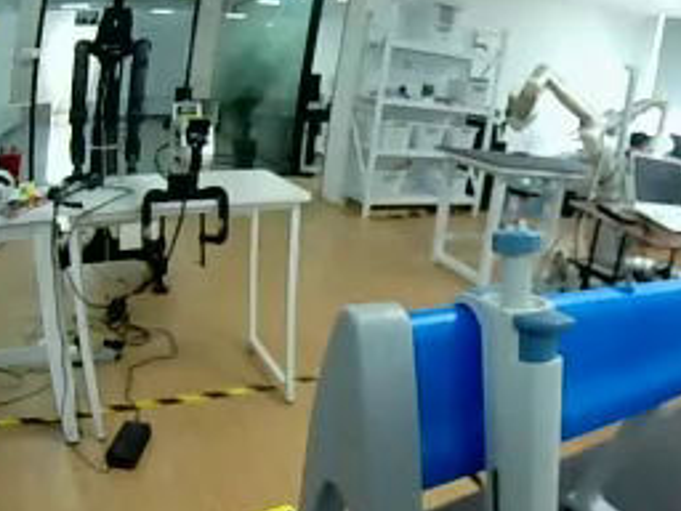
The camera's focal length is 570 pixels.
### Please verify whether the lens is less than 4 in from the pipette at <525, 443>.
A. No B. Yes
A. No

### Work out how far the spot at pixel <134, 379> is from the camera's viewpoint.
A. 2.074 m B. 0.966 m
A. 2.074 m

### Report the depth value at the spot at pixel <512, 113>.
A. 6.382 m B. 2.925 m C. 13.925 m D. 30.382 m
B. 2.925 m

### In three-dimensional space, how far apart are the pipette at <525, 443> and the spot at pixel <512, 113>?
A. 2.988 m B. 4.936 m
A. 2.988 m

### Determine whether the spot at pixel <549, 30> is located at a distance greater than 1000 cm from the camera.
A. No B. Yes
A. No

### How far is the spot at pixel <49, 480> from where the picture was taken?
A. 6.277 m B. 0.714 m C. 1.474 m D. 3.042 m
C. 1.474 m

